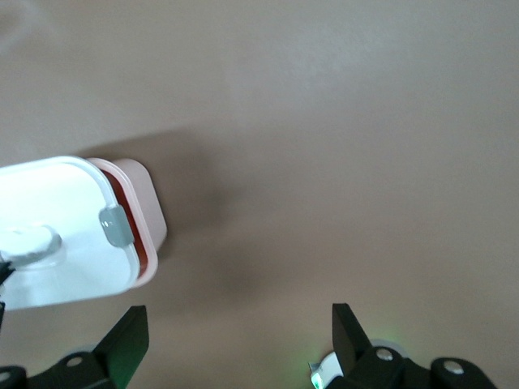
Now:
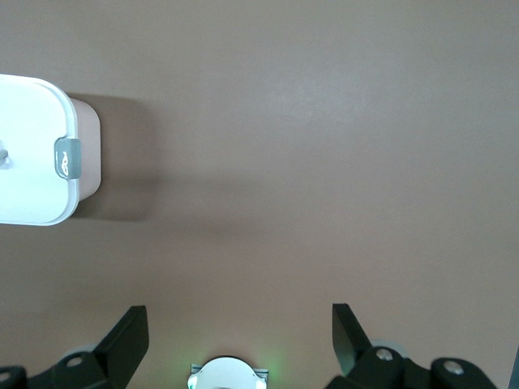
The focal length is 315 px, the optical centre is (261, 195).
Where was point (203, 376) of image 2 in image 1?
[323, 371]
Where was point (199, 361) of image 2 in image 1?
[315, 358]
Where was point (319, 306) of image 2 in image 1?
[419, 279]
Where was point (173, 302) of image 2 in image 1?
[272, 314]
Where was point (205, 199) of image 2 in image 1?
[272, 211]
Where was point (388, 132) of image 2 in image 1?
[446, 78]
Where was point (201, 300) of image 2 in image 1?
[298, 304]
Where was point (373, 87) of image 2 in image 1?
[416, 35]
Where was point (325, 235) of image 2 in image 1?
[406, 208]
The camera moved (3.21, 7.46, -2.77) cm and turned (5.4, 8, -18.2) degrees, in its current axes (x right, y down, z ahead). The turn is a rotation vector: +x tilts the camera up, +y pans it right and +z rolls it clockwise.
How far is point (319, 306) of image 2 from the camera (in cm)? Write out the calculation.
Match in image 1: (419, 279)
Lens distortion: small
Without the rotation = (419, 279) rotated by (-5.4, -8, 18.2) degrees = (335, 344)
Disparity in y = 344 - 306 = 38 px
Pixels from centre = 344 - 195 = 149 px
Depth = (focal length · move down - pixels from centre · move ahead) / disparity = (315 · 7.46 - 149 · (-2.77)) / 38 = (2349.9 - (-412.73)) / 38 = 2762.63 / 38 = 72.7 cm
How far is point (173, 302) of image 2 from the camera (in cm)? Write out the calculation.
Match in image 1: (272, 314)
Lens distortion: small
Without the rotation = (272, 314) rotated by (-5.4, -8, 18.2) degrees = (183, 341)
Disparity in y = 341 - 302 = 39 px
Pixels from centre = 341 - 195 = 146 px
Depth = (focal length · move down - pixels from centre · move ahead) / disparity = (315 · 7.46 - 146 · (-2.77)) / 39 = (2349.9 - (-404.42)) / 39 = 2754.32 / 39 = 70.6 cm
